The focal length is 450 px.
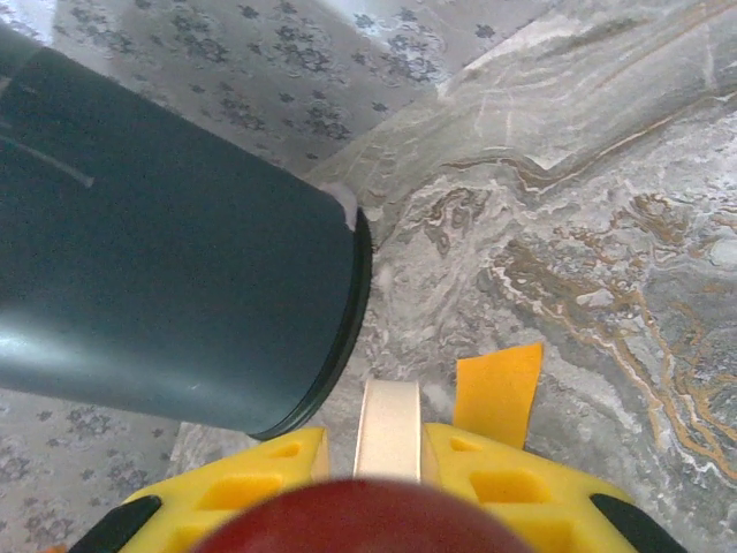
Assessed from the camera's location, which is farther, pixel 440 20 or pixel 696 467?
pixel 440 20

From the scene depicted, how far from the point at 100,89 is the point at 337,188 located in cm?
19.1

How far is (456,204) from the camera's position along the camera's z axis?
0.977 feet

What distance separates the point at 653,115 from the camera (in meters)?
0.209

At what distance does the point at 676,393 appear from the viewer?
163 millimetres

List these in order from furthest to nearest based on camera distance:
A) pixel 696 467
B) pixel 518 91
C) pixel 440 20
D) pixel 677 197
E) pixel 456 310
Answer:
pixel 440 20, pixel 518 91, pixel 456 310, pixel 677 197, pixel 696 467

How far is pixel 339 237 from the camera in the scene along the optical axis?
348 mm

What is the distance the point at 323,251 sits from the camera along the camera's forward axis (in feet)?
1.089

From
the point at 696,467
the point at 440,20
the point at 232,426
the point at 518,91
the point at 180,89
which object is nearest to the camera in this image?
the point at 696,467

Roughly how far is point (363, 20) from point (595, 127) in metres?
0.188

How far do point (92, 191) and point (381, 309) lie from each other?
0.191m

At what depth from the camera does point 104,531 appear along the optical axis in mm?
57

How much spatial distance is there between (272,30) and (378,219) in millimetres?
167

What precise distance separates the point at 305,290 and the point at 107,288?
0.121 meters

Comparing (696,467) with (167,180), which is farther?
(167,180)

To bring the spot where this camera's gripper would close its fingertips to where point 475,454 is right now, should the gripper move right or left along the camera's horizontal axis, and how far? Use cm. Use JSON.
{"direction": "right", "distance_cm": 1.7}

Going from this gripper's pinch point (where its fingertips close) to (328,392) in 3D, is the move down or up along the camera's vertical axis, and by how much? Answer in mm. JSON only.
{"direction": "down", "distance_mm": 50}

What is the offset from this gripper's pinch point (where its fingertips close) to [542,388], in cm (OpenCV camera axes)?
(7.8, 1.6, 11.1)

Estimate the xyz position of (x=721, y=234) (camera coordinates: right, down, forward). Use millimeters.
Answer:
(134, -16, 170)

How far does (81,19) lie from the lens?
0.366 metres

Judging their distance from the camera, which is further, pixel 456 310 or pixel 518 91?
pixel 518 91

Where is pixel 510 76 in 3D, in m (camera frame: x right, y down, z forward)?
(0.094, -0.134, 0.299)

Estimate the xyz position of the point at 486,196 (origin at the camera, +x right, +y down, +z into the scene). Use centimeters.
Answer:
(7.2, -5.0, 27.8)

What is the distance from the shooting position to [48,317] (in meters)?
0.243

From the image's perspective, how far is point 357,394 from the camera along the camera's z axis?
308 millimetres

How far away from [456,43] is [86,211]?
27.0cm

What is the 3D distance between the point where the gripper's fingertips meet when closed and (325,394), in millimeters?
248
